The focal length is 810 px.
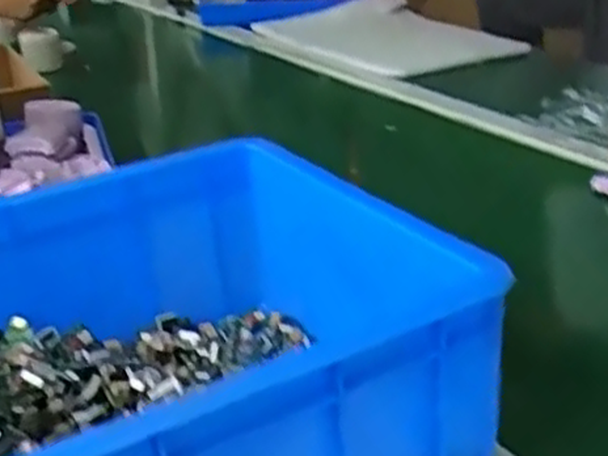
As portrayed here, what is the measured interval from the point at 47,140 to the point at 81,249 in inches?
11.21

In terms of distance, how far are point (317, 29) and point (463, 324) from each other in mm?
1166

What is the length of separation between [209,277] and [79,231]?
101mm

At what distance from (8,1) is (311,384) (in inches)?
32.10

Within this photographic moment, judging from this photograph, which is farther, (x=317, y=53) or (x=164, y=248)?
(x=317, y=53)

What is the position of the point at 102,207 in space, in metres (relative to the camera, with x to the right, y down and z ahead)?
(-0.122, -0.012, 0.497)

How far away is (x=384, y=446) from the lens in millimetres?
347

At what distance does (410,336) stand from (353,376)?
2.9 cm

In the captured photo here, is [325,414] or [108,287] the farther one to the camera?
[108,287]

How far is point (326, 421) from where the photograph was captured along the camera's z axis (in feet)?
1.057

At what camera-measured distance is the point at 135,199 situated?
1.658 feet

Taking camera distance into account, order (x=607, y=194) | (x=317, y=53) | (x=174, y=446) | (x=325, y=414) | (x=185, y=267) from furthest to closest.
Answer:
(x=317, y=53) → (x=607, y=194) → (x=185, y=267) → (x=325, y=414) → (x=174, y=446)

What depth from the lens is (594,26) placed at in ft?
4.798

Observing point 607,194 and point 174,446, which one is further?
point 607,194

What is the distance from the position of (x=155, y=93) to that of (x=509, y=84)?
86.4cm

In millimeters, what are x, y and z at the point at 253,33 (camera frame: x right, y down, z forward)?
(-86, -334, 1394)

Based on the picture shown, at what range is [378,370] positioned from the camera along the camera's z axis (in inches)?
12.78

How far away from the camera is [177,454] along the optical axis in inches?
11.41

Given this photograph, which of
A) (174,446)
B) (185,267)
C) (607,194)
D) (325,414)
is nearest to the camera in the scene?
(174,446)

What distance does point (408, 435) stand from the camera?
353 mm

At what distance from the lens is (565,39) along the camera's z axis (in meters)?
1.592

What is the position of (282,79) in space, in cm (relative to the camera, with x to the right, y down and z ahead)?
(-4.5, -31.4, 170.9)

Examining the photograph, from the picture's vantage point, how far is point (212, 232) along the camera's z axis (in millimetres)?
543
